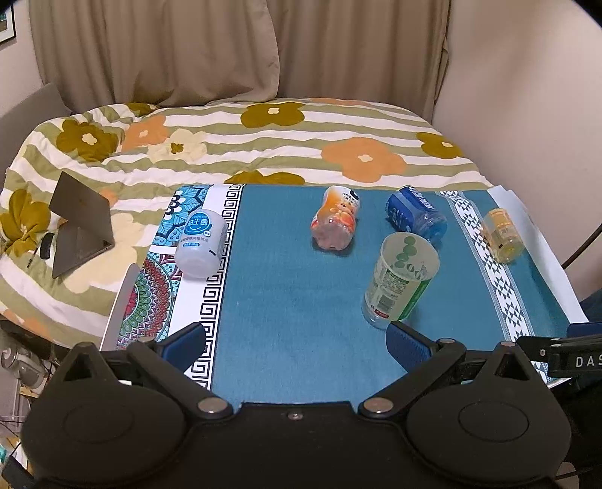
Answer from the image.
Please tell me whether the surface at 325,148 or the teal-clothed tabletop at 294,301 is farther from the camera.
the surface at 325,148
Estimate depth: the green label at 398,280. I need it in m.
0.251 meters
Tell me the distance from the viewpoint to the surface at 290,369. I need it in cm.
29.1 centimeters
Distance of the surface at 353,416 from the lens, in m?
0.058 meters
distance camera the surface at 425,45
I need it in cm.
103.0 centimeters
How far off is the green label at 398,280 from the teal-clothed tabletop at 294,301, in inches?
5.5 inches
